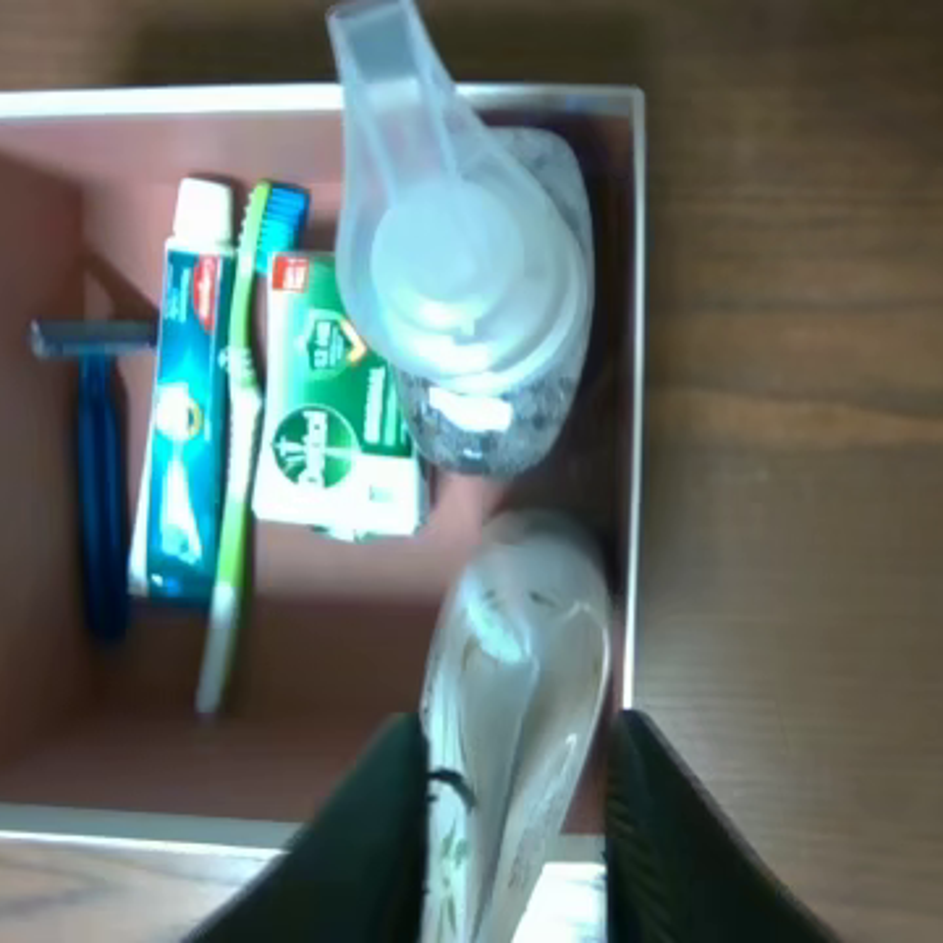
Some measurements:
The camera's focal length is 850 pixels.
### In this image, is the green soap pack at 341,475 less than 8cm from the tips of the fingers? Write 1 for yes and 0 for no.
0

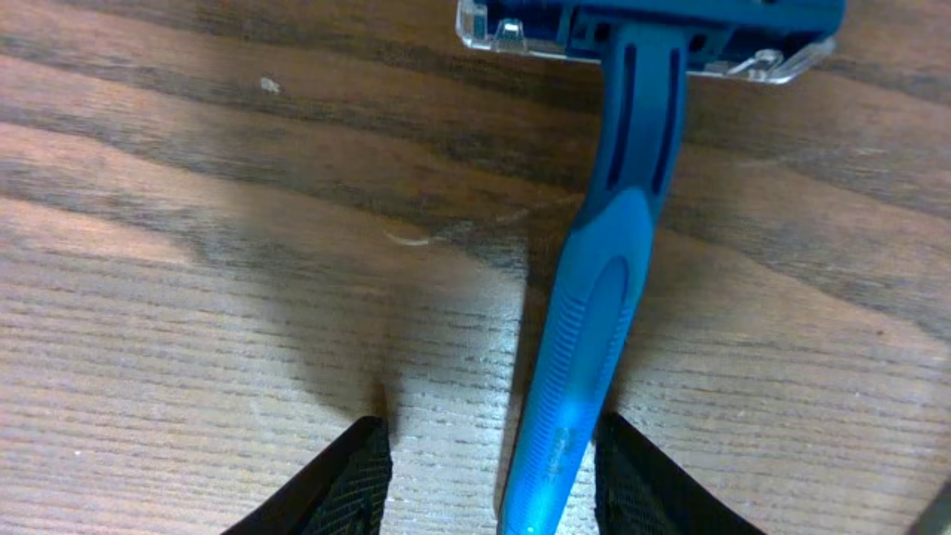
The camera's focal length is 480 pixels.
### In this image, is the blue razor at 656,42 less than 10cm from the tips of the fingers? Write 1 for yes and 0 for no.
1

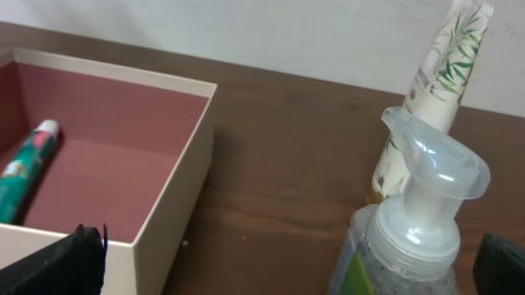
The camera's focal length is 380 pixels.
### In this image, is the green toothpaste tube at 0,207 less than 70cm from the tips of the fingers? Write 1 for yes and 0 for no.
1

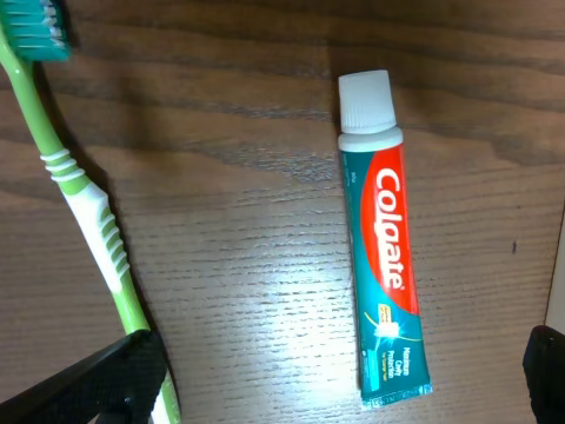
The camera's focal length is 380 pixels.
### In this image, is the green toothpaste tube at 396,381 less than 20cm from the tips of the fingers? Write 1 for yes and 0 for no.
1

